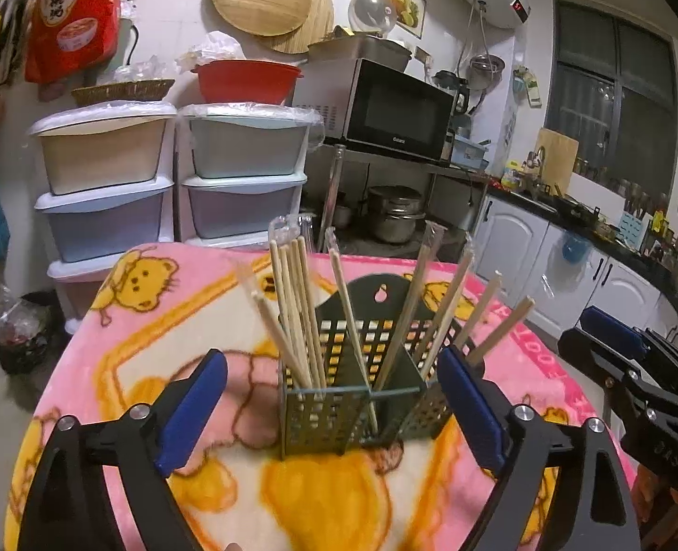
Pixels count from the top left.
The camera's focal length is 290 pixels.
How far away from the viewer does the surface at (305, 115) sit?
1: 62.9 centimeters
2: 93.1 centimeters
1: 62.9 centimeters
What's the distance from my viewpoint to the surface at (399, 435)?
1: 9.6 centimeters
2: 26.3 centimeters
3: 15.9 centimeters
2: 26.3 centimeters
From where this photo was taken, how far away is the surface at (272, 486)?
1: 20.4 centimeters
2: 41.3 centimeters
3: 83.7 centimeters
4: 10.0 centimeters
1: 20.4 centimeters
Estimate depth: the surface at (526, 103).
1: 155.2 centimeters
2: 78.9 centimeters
1: 155.2 centimeters
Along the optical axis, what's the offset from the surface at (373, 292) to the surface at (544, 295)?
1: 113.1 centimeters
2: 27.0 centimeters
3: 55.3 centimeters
1: 113.1 centimeters
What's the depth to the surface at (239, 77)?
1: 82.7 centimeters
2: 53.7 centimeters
2: 53.7 centimeters
